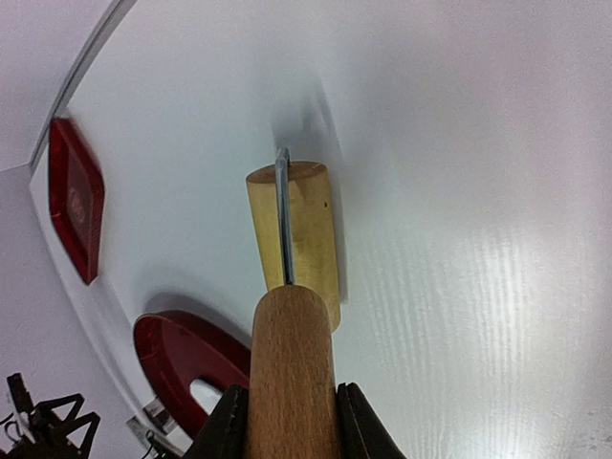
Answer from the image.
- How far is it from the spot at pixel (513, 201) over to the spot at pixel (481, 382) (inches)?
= 4.5
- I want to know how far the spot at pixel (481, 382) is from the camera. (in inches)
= 6.6
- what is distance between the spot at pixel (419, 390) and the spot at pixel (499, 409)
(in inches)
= 2.3
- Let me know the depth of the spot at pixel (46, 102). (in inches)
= 16.0
